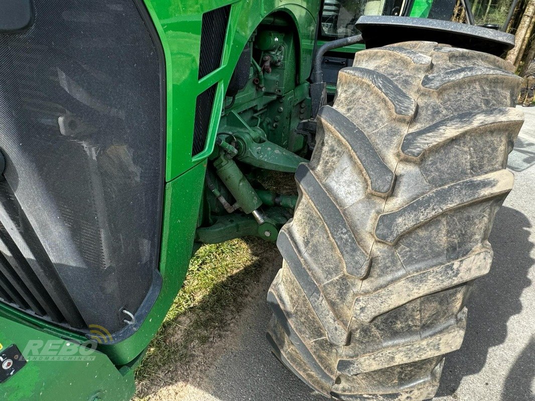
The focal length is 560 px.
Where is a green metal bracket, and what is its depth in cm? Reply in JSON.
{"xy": [243, 227], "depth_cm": 244.4}
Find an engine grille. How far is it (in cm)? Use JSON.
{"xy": [213, 39], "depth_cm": 178.1}
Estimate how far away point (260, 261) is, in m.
2.995
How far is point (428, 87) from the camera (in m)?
1.722
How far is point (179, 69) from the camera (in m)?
1.596
